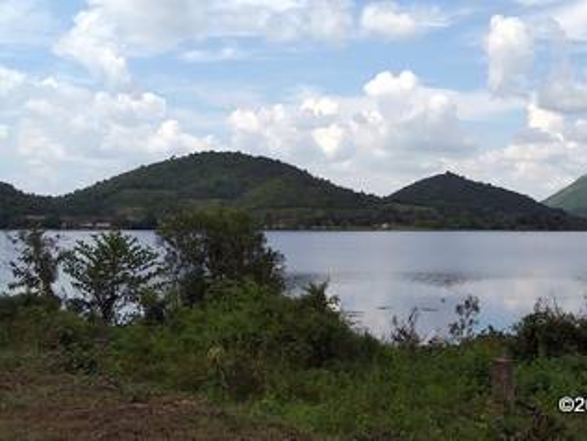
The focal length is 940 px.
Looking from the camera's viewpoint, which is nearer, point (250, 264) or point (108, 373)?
point (108, 373)

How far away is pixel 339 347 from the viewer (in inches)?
617

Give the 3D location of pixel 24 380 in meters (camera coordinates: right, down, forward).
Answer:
(-3.81, 2.28, 13.40)

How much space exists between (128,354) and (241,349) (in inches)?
76.5

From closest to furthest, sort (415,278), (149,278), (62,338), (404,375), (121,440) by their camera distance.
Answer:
(121,440) < (404,375) < (62,338) < (149,278) < (415,278)

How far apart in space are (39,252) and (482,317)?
743 inches

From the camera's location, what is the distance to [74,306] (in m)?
22.3

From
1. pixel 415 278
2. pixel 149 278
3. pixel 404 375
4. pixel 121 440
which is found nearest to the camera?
pixel 121 440

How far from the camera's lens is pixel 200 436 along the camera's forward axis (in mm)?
9810

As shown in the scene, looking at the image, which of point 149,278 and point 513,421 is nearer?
point 513,421

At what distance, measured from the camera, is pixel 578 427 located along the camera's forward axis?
10.7m

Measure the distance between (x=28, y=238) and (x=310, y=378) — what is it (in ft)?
41.5

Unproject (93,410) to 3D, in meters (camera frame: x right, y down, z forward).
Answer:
(-2.36, 2.25, 11.14)

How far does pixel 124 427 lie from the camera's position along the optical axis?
403 inches

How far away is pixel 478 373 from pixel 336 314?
131 inches

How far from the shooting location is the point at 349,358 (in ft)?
51.1

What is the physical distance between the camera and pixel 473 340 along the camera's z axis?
17992 millimetres

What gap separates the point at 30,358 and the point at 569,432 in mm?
8974

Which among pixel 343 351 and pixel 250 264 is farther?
pixel 250 264

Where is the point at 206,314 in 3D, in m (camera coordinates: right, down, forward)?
(-1.55, 1.67, 16.75)

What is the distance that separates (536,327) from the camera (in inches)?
619

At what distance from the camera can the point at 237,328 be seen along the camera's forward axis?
15507 mm

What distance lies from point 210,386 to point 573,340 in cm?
634
